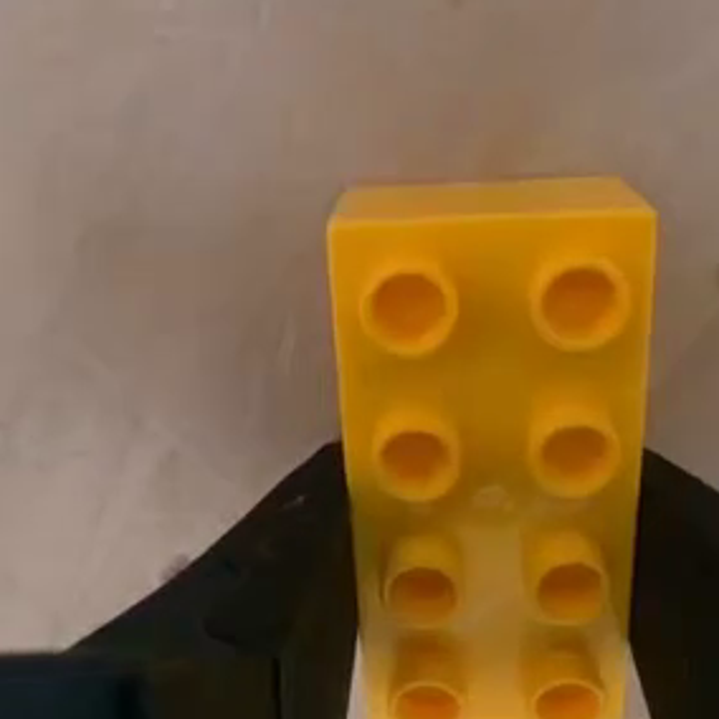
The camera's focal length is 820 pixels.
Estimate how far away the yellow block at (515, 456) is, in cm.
8.3
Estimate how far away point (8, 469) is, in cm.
10.0
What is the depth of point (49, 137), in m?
0.087
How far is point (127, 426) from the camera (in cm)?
9.9
